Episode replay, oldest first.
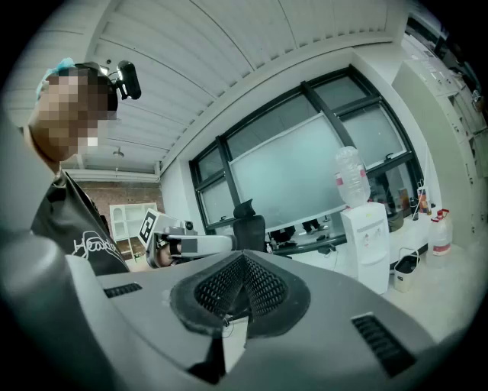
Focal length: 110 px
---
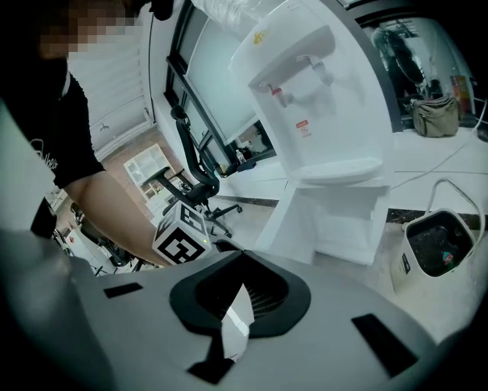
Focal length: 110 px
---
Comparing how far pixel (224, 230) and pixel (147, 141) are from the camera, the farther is pixel (147, 141).
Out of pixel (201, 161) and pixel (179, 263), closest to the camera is pixel (179, 263).
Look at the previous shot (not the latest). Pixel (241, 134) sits 1.91 meters from the camera.
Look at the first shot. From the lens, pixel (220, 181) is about 2.08 meters away.
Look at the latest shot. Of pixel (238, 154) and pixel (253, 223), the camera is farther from pixel (238, 154).
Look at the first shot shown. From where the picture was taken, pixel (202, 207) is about 2.26 meters away.
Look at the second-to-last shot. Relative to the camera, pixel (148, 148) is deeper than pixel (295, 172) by 0.39 meters.
